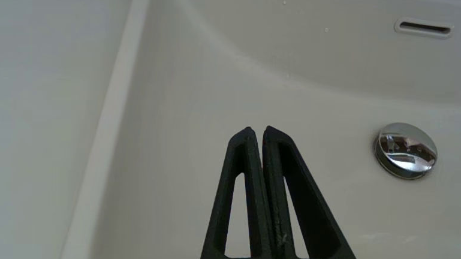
**Question:** Check whether the chrome drain plug measures more than 1 inch from side to side.
**Answer:** yes

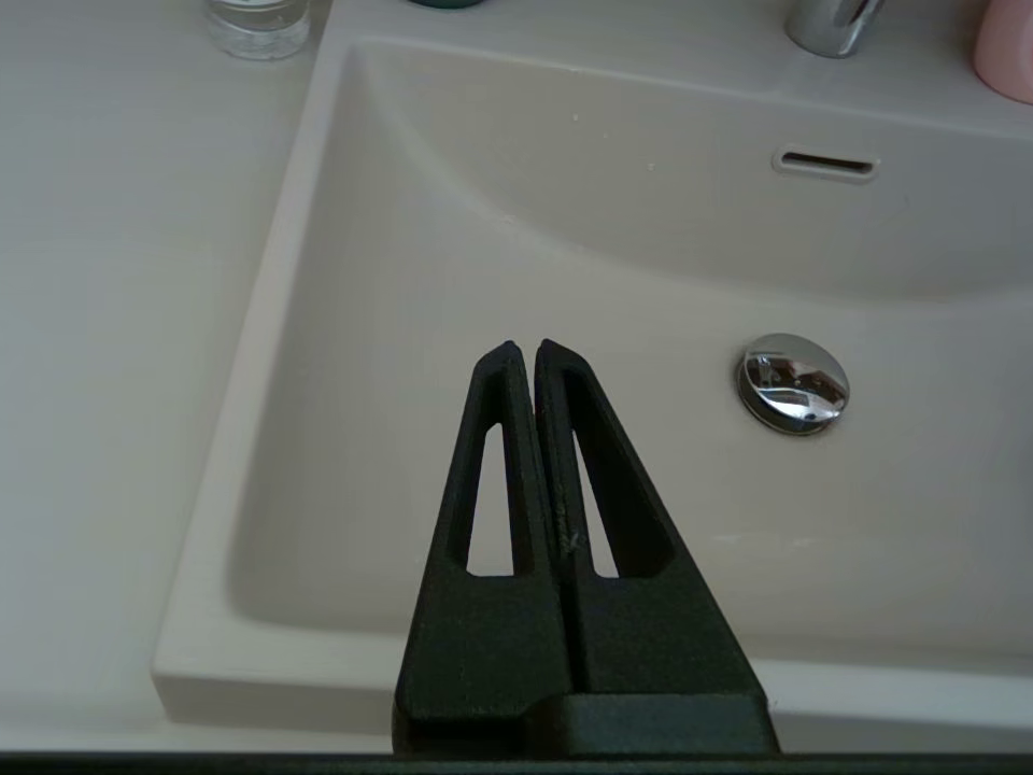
**Question:** Check whether the drain plug measures more than 1.5 inches from side to side.
**Answer:** yes

